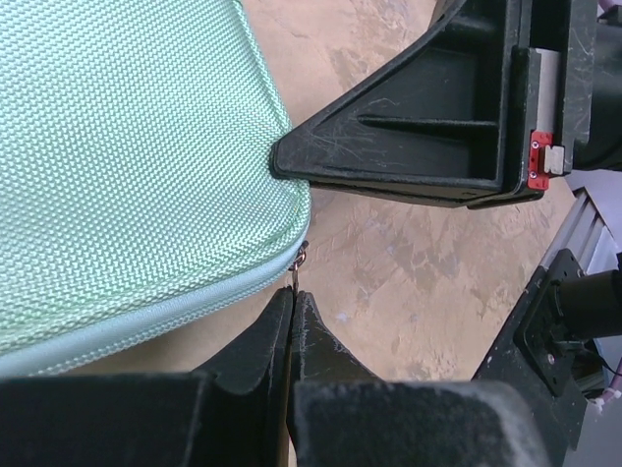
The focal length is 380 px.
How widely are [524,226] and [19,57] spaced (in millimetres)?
475

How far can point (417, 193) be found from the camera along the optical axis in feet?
0.491

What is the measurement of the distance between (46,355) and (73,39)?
0.298 ft

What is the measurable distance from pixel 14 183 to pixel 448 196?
0.140 meters

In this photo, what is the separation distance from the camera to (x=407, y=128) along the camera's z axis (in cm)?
14.1

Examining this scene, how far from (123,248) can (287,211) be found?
0.053m

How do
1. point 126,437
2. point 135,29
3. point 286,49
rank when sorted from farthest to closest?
point 286,49
point 135,29
point 126,437

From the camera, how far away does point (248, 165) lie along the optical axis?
0.130 meters

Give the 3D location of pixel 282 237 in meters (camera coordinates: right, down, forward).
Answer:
(-0.010, 0.001, 0.129)

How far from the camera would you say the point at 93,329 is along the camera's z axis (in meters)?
0.102

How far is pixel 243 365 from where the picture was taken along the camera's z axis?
3.15 inches

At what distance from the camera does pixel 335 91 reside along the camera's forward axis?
0.320 metres

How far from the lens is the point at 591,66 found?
12.5 cm

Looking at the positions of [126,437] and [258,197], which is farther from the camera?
[258,197]

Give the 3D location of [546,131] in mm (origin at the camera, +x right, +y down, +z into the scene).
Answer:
(79, -34, 126)

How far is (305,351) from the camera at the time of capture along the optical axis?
88 mm

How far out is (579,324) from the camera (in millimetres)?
373

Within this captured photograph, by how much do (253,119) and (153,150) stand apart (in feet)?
0.124

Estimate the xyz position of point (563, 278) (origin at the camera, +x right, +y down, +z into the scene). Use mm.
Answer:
(284, 51, 423)

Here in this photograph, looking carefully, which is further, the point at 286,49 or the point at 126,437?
the point at 286,49

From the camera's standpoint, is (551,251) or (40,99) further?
(551,251)

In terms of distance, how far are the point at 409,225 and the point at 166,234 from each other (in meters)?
0.242

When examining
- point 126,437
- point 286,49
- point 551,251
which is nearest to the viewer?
point 126,437
